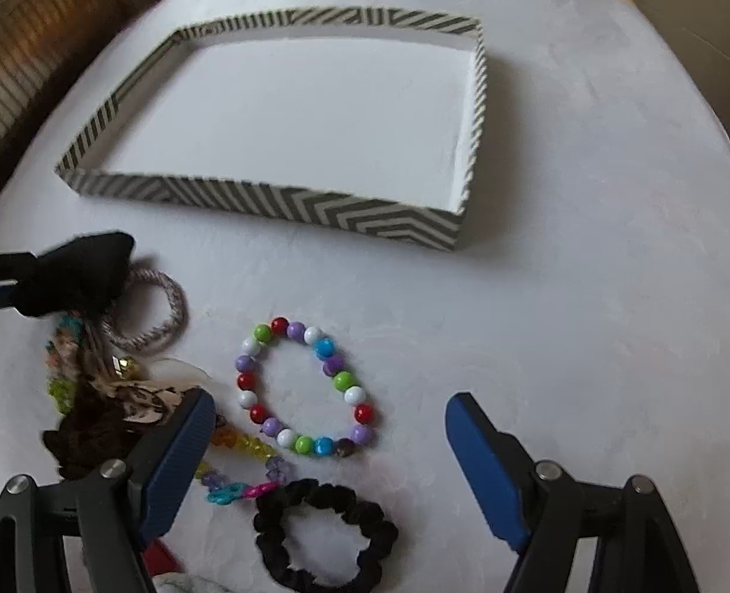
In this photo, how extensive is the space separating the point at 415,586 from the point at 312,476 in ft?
0.251

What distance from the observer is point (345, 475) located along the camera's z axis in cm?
15.3

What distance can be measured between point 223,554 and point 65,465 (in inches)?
3.89

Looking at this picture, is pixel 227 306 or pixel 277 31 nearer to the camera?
pixel 227 306

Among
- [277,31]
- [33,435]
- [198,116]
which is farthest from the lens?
[277,31]

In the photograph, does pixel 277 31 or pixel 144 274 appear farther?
pixel 277 31

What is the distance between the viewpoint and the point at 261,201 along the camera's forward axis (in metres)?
0.190

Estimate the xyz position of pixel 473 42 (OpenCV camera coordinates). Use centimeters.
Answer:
(10.3, -22.4, 25.4)

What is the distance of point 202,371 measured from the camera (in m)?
0.169

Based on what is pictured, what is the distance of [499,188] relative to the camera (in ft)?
0.674

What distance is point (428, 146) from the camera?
0.220m

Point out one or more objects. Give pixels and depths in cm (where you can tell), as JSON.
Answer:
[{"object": "grey twisted hair tie", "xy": [153, 315]}, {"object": "multicoloured round-bead bracelet", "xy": [304, 388]}, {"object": "black ruffled fabric scrunchie", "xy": [325, 539], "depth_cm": 14.1}]

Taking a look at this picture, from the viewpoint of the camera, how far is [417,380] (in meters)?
0.168

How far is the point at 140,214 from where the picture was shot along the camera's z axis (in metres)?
0.222

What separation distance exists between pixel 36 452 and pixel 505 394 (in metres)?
0.304

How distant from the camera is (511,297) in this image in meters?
0.179

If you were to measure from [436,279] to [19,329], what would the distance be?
0.322 metres

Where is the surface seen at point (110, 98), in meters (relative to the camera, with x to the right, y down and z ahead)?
(-0.238, -0.194, 0.245)
